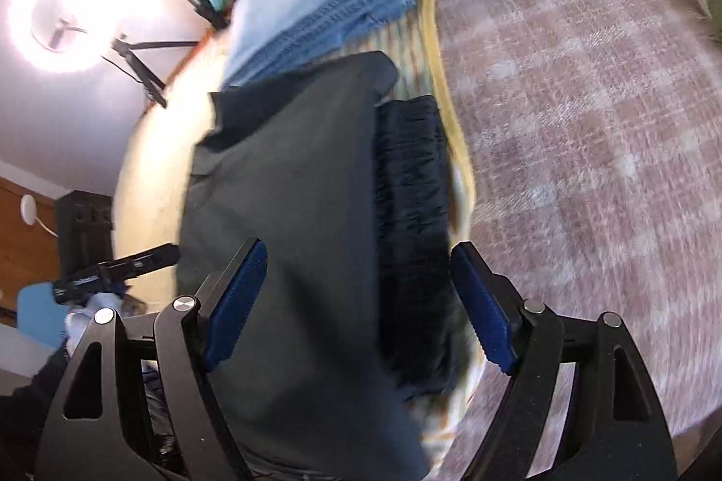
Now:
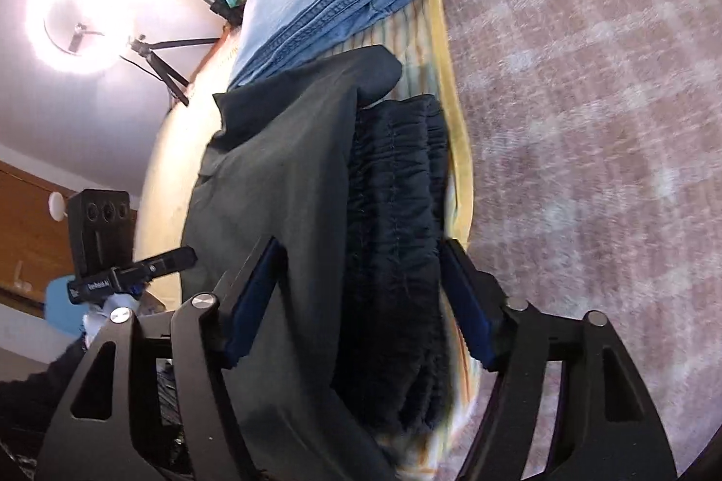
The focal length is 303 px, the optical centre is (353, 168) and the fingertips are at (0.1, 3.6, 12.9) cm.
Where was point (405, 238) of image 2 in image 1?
[421, 216]
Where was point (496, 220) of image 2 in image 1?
[489, 200]
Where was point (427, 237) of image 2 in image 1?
[441, 214]
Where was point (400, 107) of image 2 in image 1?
[406, 105]
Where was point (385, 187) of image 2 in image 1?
[399, 173]
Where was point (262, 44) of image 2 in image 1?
[259, 46]
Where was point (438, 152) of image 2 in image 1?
[441, 144]
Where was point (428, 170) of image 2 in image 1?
[437, 159]
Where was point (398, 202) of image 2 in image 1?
[412, 186]
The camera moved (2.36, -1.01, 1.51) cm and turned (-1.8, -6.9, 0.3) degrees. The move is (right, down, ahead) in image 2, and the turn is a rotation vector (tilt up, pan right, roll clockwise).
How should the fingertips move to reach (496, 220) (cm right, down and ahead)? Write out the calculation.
Match in image 1: (489, 200)
Lens distortion: small
Without the rotation = (489, 200) rotated by (1.8, 6.9, -0.3) degrees = (535, 191)
Shift in x = 535 - 496 = 39 px
Pixels from centre = 535 - 353 = 182 px
Depth = (focal length * move right - pixels from centre * move ahead) / shift = (303 * 2.36 - 182 * 1.51) / 39 = (715.08 - 274.82) / 39 = 440.26 / 39 = 11.3 cm
Right of the camera: about 5.9 cm
Down from the camera: about 2.1 cm
From the fingertips = (right, down, depth) - fingertips = (5.9, 2.1, 11.3) - (0.1, 3.6, 12.9) = (5.8, -1.5, -1.6) cm
Between the fingers? no
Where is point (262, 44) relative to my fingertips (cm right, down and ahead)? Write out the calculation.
Match in image 1: (259, 46)
Lens distortion: noticeable, but triangulation still works here
Without the rotation = (259, 46) rotated by (1.8, 6.9, -0.3) degrees = (296, 39)
Shift in x = 296 - 262 = 34 px
Pixels from centre = 296 - 353 = -57 px
Depth = (focal length * move right - pixels from centre * move ahead) / shift = (303 * 2.36 - (-57) * 1.51) / 34 = (715.08 - (-86.07)) / 34 = 801.15 / 34 = 23.6 cm
Right of the camera: about -7.8 cm
Down from the camera: about -10.7 cm
From the fingertips = (right, down, depth) - fingertips = (-7.8, -10.7, 23.6) - (0.1, 3.6, 12.9) = (-7.9, -14.3, 10.7) cm
Between the fingers? no
